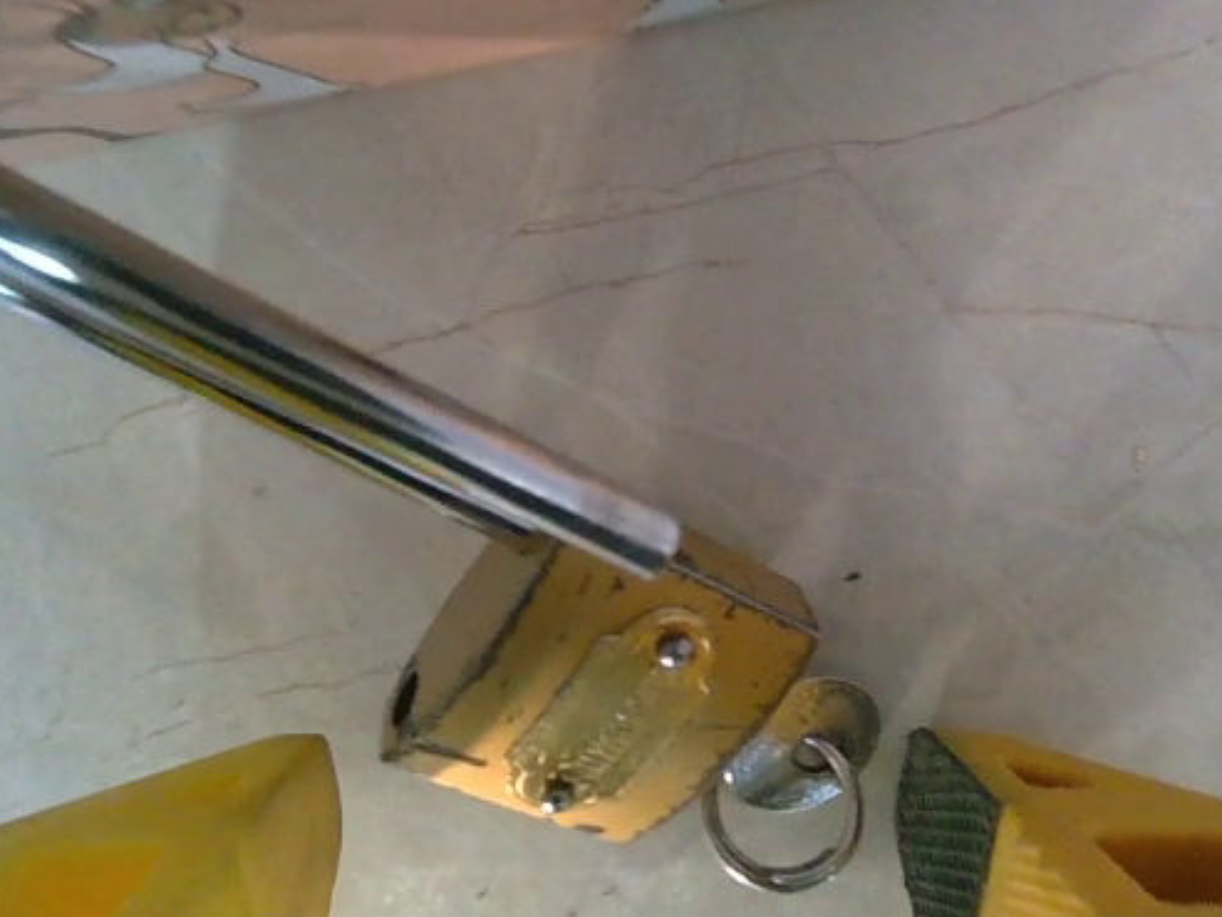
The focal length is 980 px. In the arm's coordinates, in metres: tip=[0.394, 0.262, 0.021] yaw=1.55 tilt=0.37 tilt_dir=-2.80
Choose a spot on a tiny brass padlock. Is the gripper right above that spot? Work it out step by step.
Tiny brass padlock: pixel (608, 690)
Going straight down, the gripper lands at: (623, 787)
Error right in the picture ≈ 0.001 m
Error up in the picture ≈ 0.014 m
Picture right, in the arm's axes = (cos(yaw), sin(yaw)) = (cos(1.55), sin(1.55)) = (0.021, 1.000)
Picture up, in the arm's axes = (-sin(yaw), cos(yaw)) = (-1.000, 0.021)
Move = error right * picture right + error up * picture up = 0.001 * (0.021, 1.000) + 0.014 * (-1.000, 0.021) = (-0.014, 0.001) m
Goal = tip + move = (0.394, 0.262) + (-0.014, 0.001) = (0.380, 0.263) m
Length of the move = sqrt((-0.014)^2 + 0.001^2) = 0.014 m
Lined up (within 0.02 m)? 0.014 < 0.02, so yes
